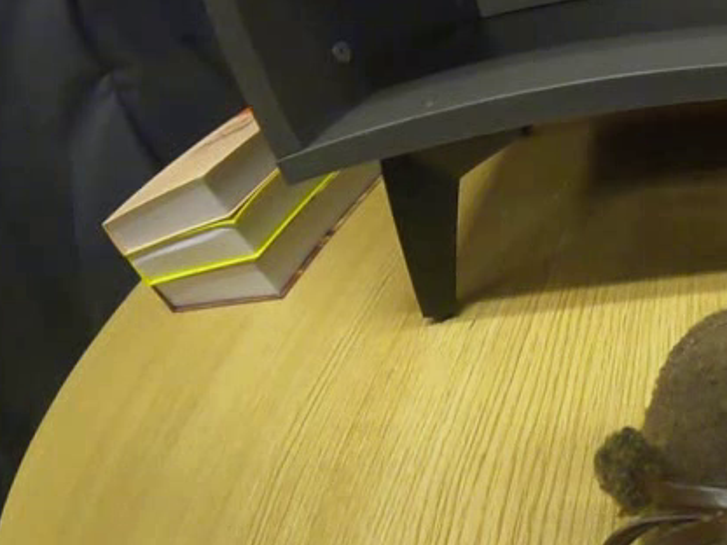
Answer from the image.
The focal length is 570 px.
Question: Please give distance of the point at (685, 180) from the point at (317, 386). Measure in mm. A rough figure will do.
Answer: The straight-line distance between the point at (685, 180) and the point at (317, 386) is 244 mm.

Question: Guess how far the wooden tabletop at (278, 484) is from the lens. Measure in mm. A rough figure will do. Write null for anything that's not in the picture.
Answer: The wooden tabletop at (278, 484) appears at a camera distance of 254 mm.

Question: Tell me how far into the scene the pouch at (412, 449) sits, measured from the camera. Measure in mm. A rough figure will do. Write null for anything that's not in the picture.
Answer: null

